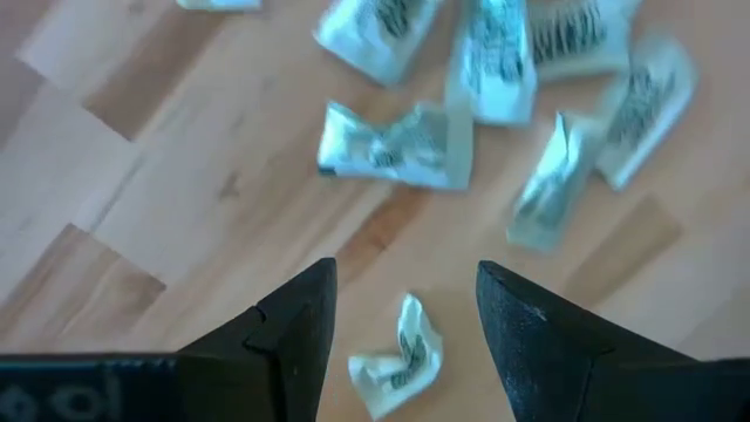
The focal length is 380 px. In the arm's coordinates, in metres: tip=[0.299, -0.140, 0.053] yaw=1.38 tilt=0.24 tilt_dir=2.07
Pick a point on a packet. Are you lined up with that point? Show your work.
Packet: pixel (490, 70)
Going straight down, the gripper lands at: (378, 234)
Error right in the image ≈ 0.043 m
Error up in the image ≈ 0.065 m
Image right, in the arm's axes = (cos(yaw), sin(yaw)) = (cos(1.38), sin(1.38)) = (0.190, 0.982)
Image up, in the arm's axes = (-sin(yaw), cos(yaw)) = (-0.982, 0.190)
Move = error right · image right + error up · image up = 0.043 · (0.190, 0.982) + 0.065 · (-0.982, 0.190) = (-0.056, 0.055) m
Goal = tip + move = (0.299, -0.140) + (-0.056, 0.055) = (0.243, -0.085) m
Length of the move = √((-0.056)² + 0.055²) = 0.078 m
Lined up (within 0.02 m)? 0.078 ≥ 0.02, so no
